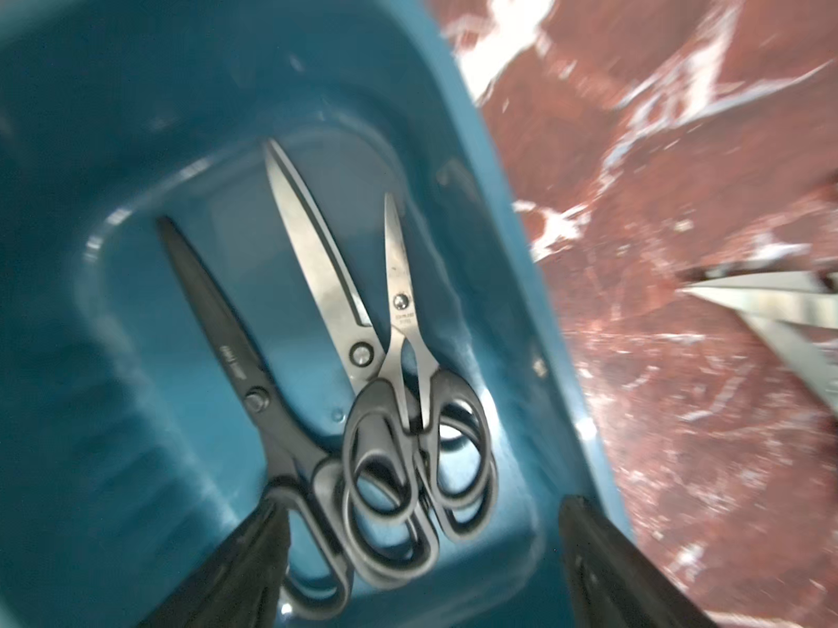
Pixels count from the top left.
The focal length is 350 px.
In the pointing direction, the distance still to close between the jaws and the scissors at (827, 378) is 6.6cm.
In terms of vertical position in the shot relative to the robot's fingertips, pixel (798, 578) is further down.
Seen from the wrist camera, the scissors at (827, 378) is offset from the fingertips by 18.2cm to the right.
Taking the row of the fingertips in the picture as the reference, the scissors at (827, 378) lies above it.
